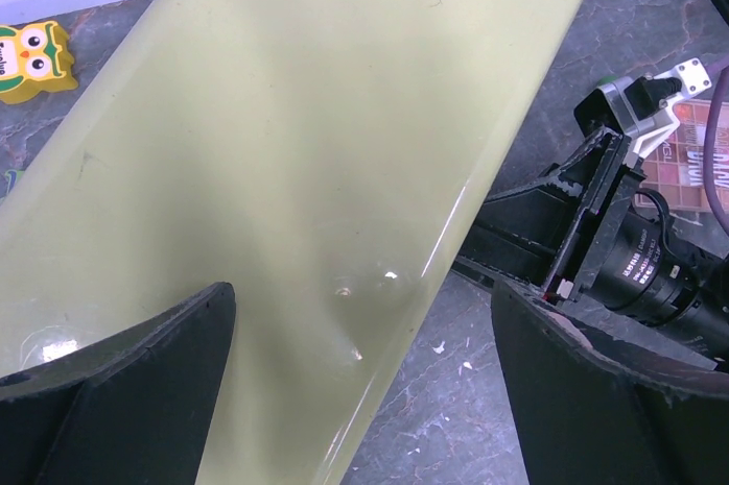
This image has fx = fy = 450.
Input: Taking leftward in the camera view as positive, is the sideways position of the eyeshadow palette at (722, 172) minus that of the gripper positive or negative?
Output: negative
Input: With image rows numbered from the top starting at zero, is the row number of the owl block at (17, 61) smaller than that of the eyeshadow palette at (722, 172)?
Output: yes
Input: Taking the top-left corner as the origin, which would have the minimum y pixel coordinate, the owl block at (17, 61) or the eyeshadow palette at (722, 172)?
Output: the owl block
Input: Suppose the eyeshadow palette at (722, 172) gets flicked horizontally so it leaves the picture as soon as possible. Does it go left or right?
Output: right
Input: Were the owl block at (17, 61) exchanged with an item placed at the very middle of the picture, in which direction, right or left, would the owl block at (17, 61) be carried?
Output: right
